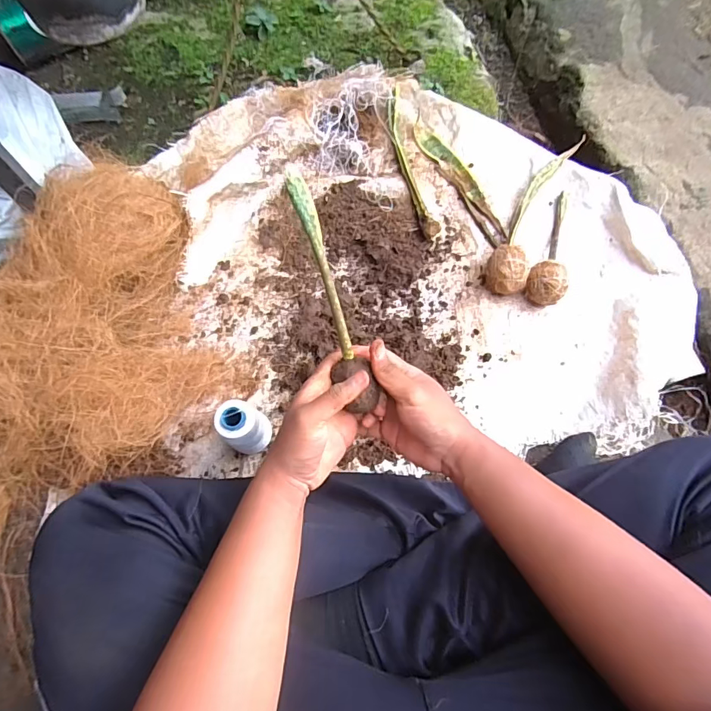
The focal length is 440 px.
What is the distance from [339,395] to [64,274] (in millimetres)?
416

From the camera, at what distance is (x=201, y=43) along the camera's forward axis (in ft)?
2.76

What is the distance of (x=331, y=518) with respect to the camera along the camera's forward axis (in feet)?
1.58

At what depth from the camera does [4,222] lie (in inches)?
23.85

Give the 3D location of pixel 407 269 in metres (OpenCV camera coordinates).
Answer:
(0.077, -0.128, 0.660)

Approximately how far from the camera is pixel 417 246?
27.59 inches

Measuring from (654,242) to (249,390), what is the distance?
2.201 ft

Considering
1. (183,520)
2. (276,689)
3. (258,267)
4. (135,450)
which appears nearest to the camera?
(276,689)

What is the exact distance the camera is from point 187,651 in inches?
13.30

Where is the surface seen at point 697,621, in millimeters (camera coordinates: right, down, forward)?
(228, 178, 296)

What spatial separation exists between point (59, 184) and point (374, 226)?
0.45m

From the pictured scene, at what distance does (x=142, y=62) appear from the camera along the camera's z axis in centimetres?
81.7

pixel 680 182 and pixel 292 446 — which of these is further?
pixel 680 182

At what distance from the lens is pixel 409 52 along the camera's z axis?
827 millimetres

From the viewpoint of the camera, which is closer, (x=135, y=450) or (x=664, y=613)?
(x=664, y=613)

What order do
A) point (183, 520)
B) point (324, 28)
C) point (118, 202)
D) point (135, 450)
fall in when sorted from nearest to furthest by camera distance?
1. point (183, 520)
2. point (135, 450)
3. point (118, 202)
4. point (324, 28)

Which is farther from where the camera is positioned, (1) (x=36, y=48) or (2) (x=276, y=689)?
(1) (x=36, y=48)

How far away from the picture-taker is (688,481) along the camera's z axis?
39.7 cm

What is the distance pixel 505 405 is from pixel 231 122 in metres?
0.64

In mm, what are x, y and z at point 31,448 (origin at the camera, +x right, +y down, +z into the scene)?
(-388, 111, 532)

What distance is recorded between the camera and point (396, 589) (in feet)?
1.45

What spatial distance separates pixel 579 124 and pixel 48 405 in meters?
0.96

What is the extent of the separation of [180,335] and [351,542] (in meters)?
0.37
